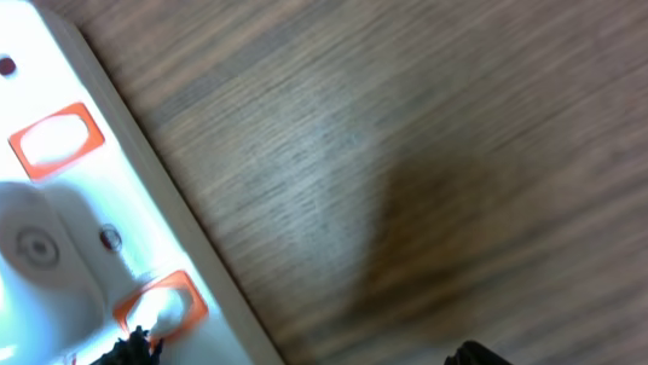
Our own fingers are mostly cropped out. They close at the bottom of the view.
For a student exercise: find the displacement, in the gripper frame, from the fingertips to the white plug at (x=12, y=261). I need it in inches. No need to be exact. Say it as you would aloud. left two inches, up one inch, back zero inches
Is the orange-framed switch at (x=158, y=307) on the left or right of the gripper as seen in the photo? left
